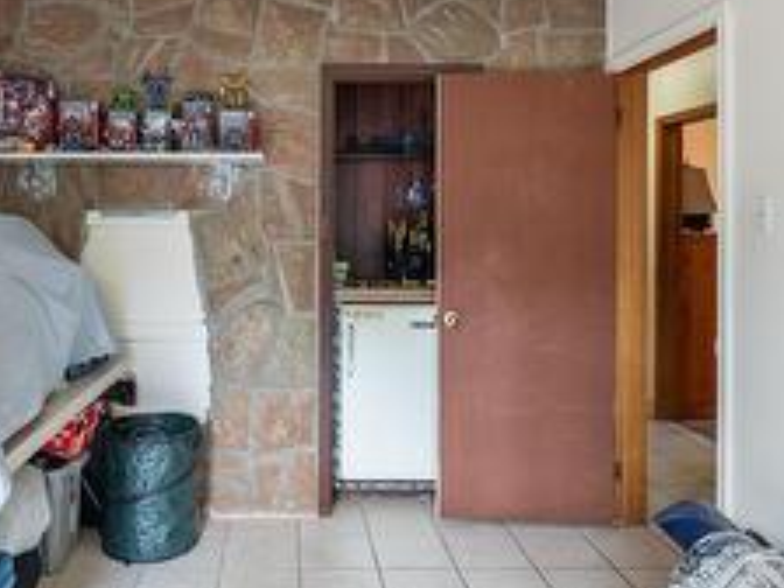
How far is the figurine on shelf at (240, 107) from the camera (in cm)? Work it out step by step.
Edges: (238, 72), (238, 151)
Actual size ≈ 33.9 cm
Size in pixels = 151 − 72 = 79 px
Focal length ≈ 770 px
Depth = focal length × actual size ÷ size in pixels = 770 × 33.9 ÷ 79 = 330.4 cm
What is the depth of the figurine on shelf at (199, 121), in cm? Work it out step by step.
Edges: (197, 92), (196, 151)
Actual size ≈ 25.1 cm
Size in pixels = √((197 − 196)² + (151 − 92)²) = 59 px
Depth = focal length × actual size ÷ size in pixels = 770 × 25.1 ÷ 59 = 327.6 cm
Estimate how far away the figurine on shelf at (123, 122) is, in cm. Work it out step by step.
Edges: (122, 86), (121, 151)
Actual size ≈ 27.1 cm
Size in pixels = √((122 − 121)² + (151 − 86)²) = 65 px
Depth = focal length × actual size ÷ size in pixels = 770 × 27.1 ÷ 65 = 321.0 cm
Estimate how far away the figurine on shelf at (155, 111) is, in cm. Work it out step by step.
Edges: (157, 71), (157, 151)
Actual size ≈ 33.9 cm
Size in pixels = 151 − 71 = 80 px
Depth = focal length × actual size ÷ size in pixels = 770 × 33.9 ÷ 80 = 326.3 cm
